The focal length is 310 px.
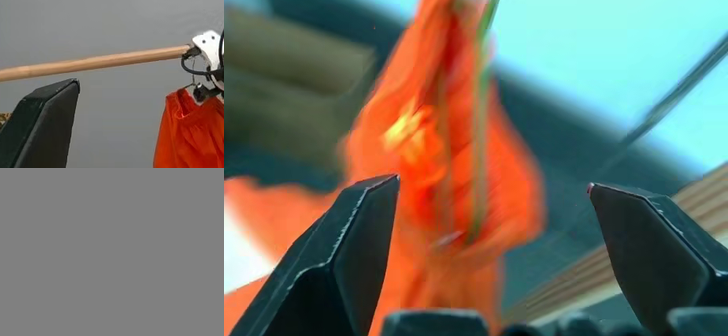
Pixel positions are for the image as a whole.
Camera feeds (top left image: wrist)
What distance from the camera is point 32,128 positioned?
2.89 inches

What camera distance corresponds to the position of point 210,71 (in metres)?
0.476

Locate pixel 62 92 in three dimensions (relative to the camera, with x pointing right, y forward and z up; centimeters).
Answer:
(-1.4, 9.2, -0.2)

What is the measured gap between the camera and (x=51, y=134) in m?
0.080

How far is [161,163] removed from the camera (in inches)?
26.04

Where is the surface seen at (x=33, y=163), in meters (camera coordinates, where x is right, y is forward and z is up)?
(-0.017, 0.071, -0.017)

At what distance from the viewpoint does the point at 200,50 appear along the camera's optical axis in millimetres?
513

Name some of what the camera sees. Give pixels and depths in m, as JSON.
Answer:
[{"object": "wooden rail", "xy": [81, 66], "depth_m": 0.688}]

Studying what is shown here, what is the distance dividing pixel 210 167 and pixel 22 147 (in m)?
0.532

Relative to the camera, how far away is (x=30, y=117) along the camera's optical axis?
0.076 meters

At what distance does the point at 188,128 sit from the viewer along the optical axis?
576mm

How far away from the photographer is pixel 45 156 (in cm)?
7.7
